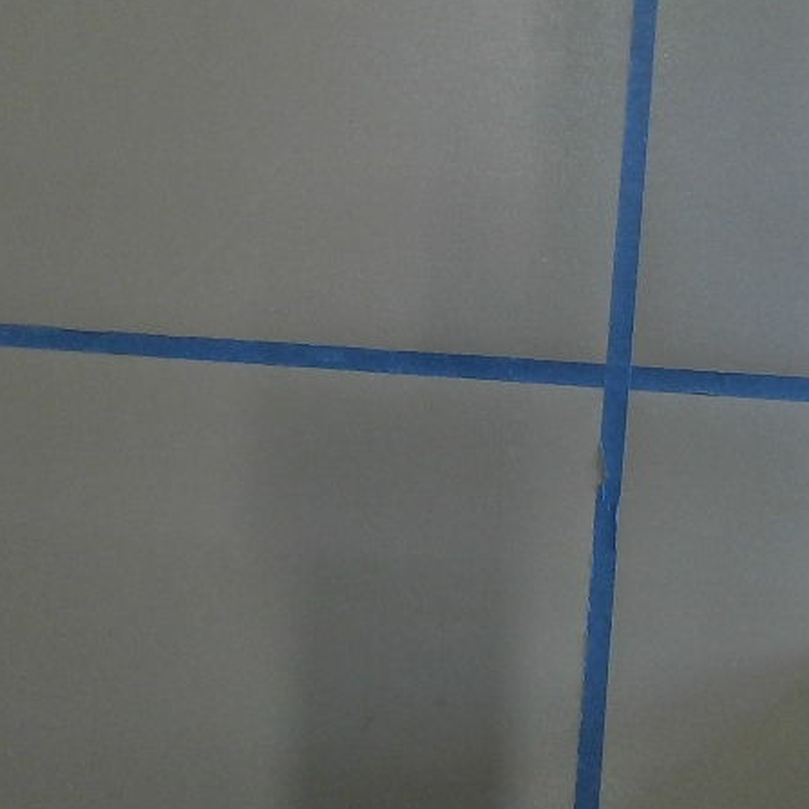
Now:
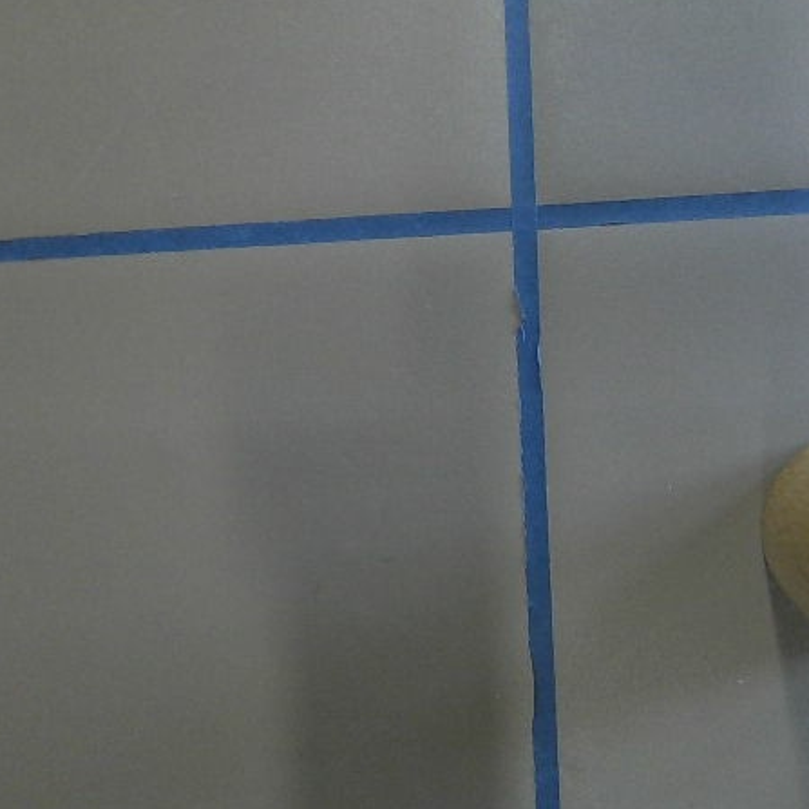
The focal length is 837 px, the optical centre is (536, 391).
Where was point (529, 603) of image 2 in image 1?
[578, 765]
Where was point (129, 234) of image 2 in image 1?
[220, 342]
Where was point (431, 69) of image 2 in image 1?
[542, 219]
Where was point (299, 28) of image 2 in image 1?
[416, 161]
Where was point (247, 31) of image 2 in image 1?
[364, 158]
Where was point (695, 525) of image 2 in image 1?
[755, 707]
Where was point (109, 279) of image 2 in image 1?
[194, 384]
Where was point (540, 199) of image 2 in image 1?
[635, 360]
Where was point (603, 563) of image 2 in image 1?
[658, 734]
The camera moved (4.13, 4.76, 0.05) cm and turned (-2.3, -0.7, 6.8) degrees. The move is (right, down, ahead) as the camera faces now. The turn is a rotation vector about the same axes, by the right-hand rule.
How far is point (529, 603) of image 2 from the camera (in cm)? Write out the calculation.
Same point in image 1: (578, 765)
Lens distortion: small
Without the rotation = (578, 765) rotated by (2.3, 0.7, -6.8) degrees = (629, 718)
Parallax in y = 718 - 603 = 115 px
Pixels from centre = 718 - 391 = 327 px
Depth = (focal length * move down - pixels from centre * move ahead) / parallax = (837 * 4.76 - 327 * 0.05) / 115 = (3984.12 - 16.35) / 115 = 3967.77 / 115 = 34.5 cm
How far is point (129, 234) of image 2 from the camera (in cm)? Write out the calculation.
Same point in image 1: (220, 342)
Lens distortion: small
Without the rotation = (220, 342) rotated by (2.3, 0.7, -6.8) degrees = (225, 346)
Parallax in y = 346 - 234 = 112 px
Pixels from centre = 346 - 391 = -45 px
Depth = (focal length * move down - pixels from centre * move ahead) / parallax = (837 * 4.76 - (-45) * 0.05) / 112 = (3984.12 - (-2.25)) / 112 = 3986.37 / 112 = 35.6 cm
